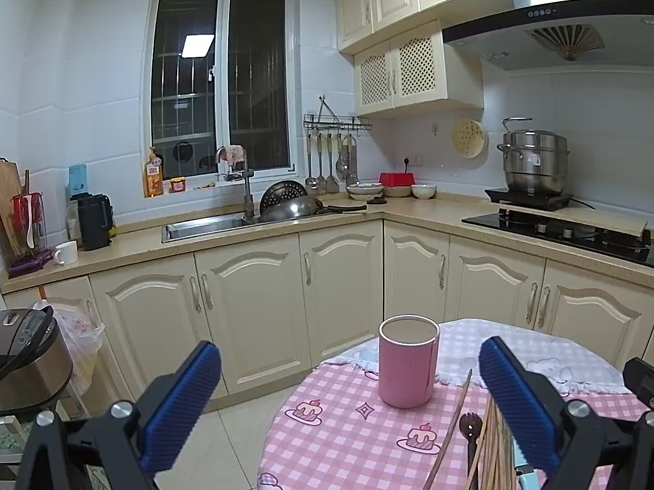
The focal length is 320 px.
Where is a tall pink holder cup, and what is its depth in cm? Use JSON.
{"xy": [410, 357], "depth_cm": 37.4}
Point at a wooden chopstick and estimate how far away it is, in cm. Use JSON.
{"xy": [458, 408], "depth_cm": 38.2}
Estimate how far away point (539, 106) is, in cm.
120.2
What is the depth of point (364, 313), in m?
1.575
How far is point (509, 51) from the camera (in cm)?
105.2
